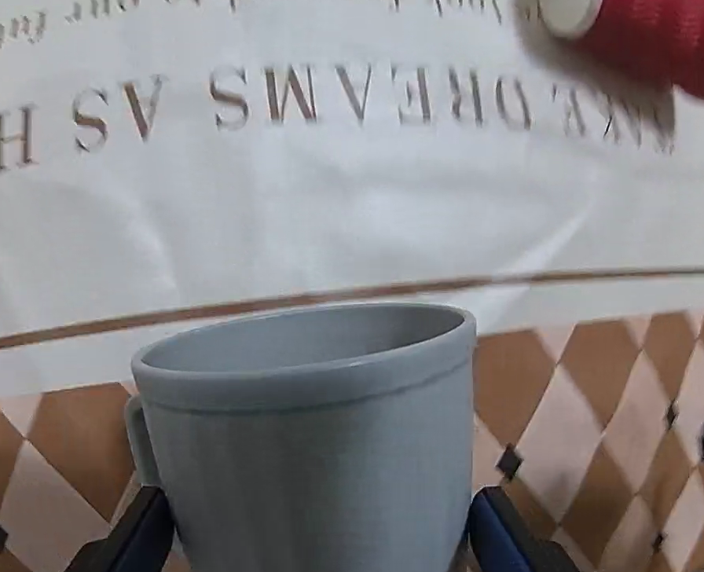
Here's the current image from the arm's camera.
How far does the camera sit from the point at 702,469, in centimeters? 23.0 cm
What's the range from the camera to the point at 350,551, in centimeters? 7.8 cm
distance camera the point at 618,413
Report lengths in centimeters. 21.2 cm
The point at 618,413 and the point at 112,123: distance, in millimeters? 265 mm
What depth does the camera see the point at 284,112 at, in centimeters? 18.4 cm
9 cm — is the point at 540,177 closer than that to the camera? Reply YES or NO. NO
